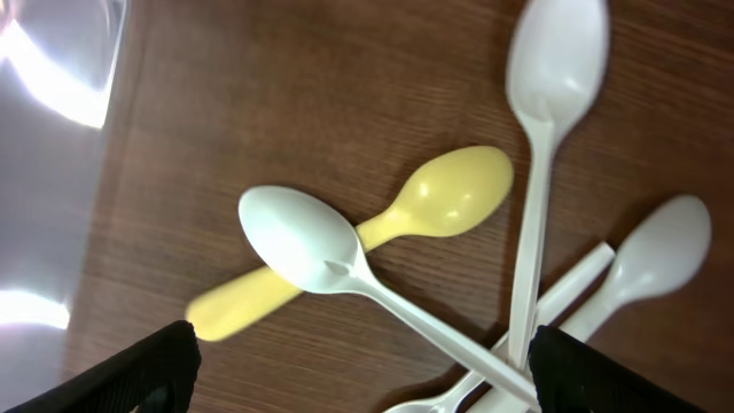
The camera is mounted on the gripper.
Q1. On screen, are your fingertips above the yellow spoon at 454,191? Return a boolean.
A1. False.

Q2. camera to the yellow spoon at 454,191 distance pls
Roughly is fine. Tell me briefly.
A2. About 16 centimetres from the camera.

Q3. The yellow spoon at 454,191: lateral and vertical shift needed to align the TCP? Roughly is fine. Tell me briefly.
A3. Shift it 4 centimetres right and 1 centimetre up.

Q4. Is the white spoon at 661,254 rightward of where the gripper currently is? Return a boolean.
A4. true

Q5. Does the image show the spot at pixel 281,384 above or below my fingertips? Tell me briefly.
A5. The spot at pixel 281,384 appears below the fingertips in the image.

